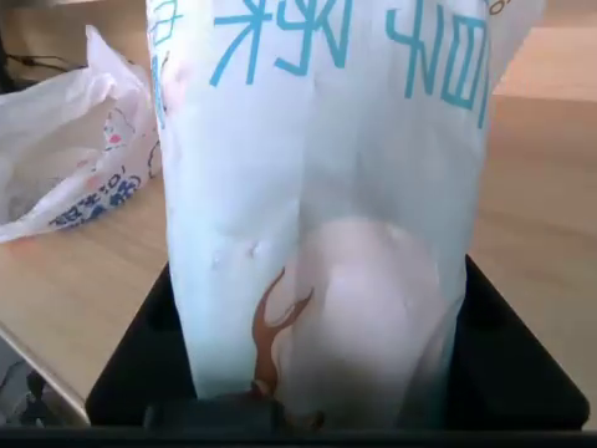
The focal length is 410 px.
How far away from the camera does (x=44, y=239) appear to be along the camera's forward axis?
1.359 feet

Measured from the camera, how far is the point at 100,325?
31.0 cm

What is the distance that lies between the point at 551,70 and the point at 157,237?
17.81 inches

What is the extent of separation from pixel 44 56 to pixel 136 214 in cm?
85.2

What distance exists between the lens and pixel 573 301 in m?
0.26

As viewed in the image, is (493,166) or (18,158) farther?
(18,158)

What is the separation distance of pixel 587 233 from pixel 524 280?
0.221 ft

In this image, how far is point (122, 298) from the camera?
0.33 metres

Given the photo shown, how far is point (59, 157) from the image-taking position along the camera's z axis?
540 mm

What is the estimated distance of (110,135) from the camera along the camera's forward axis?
1.296 feet

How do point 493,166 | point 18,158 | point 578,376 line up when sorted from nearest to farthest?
point 578,376 < point 493,166 < point 18,158

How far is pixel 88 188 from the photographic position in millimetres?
378

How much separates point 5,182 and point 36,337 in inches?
11.52

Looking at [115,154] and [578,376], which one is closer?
[578,376]

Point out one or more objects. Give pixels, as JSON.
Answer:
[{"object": "pack", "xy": [322, 187]}]

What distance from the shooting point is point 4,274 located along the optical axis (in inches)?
15.03

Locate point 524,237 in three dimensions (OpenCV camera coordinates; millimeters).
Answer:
(164, 10, 302)

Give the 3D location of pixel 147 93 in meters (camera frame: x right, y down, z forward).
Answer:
(-0.162, -0.139, 0.433)
